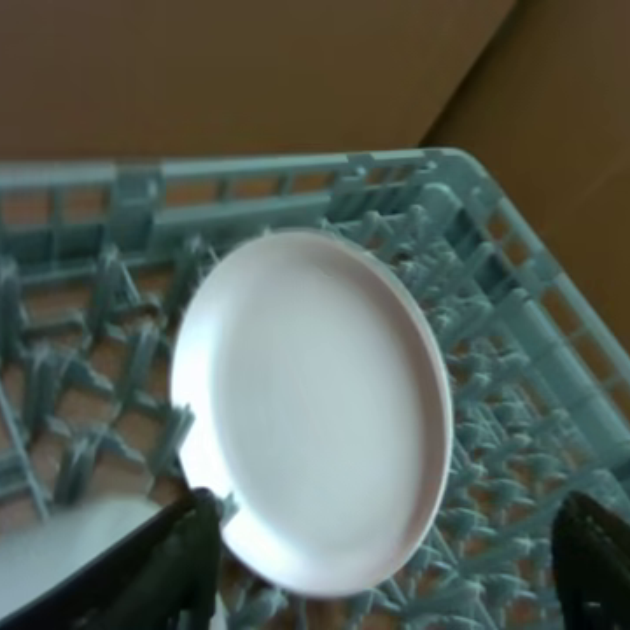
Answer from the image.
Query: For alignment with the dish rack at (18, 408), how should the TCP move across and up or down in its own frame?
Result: 8.7 inches left / 4.8 inches down
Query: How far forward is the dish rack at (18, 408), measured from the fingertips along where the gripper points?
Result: roughly 8.3 inches
